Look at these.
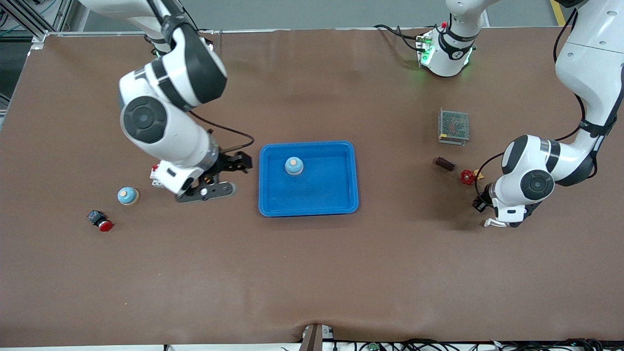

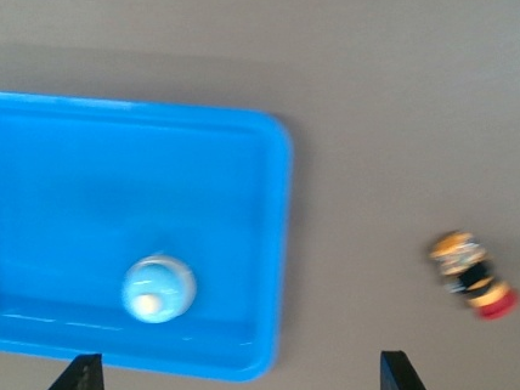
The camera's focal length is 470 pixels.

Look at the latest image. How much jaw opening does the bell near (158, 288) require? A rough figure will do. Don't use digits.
Seven centimetres.

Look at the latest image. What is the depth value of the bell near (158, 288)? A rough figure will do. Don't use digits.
Forty-four centimetres.

